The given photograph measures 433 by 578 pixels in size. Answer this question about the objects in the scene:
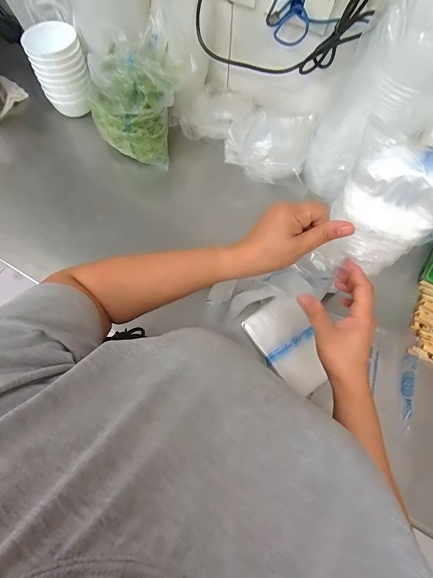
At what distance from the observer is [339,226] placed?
30.4 cm

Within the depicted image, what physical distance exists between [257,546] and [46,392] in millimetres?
154

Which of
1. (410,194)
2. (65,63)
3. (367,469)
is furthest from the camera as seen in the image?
(65,63)

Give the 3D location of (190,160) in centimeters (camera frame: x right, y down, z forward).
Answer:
(-6.1, -30.2, 70.7)

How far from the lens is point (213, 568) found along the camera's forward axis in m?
0.153

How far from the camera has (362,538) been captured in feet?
0.638

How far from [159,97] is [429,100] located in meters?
0.440

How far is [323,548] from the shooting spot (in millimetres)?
180

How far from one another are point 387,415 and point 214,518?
0.426 meters

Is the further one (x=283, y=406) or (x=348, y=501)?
(x=283, y=406)

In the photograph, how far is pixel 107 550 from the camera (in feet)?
0.461

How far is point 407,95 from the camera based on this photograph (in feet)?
1.342

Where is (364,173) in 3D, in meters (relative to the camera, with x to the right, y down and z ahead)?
(0.158, -0.124, 0.324)

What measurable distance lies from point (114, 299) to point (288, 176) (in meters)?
0.462

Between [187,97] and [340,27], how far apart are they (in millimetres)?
324

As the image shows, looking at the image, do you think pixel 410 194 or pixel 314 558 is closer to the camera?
pixel 314 558

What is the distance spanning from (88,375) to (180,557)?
122 mm

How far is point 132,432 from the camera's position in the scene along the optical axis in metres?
0.190

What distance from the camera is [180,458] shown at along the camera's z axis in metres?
0.190

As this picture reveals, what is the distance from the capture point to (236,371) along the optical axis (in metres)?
0.262

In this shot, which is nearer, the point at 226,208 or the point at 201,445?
the point at 201,445

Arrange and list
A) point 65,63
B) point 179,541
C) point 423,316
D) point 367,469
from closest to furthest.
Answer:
1. point 179,541
2. point 367,469
3. point 423,316
4. point 65,63

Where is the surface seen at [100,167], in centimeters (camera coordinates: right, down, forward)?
(-26.5, -27.4, 67.8)
